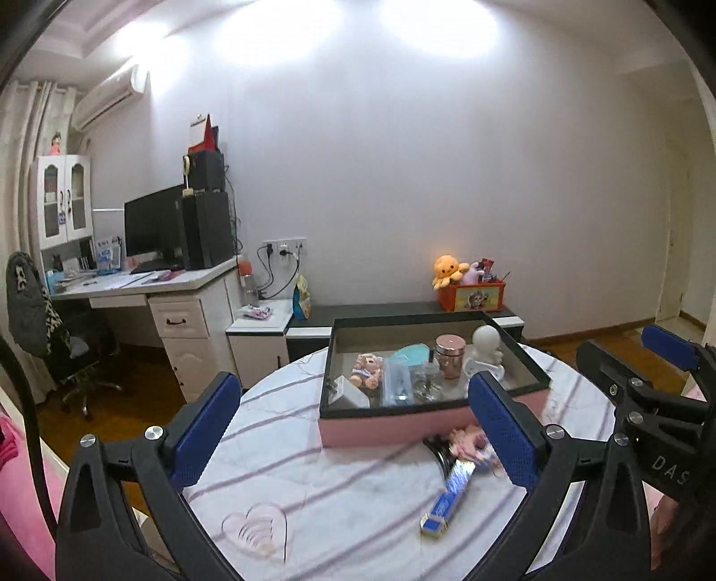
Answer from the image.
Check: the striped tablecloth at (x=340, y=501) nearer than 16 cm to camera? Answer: No.
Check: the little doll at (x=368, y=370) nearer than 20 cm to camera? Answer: No.
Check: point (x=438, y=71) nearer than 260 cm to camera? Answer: Yes.
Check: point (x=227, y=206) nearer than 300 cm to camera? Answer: Yes.
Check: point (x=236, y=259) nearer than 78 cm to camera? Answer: No.
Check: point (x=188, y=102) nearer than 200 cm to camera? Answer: Yes.
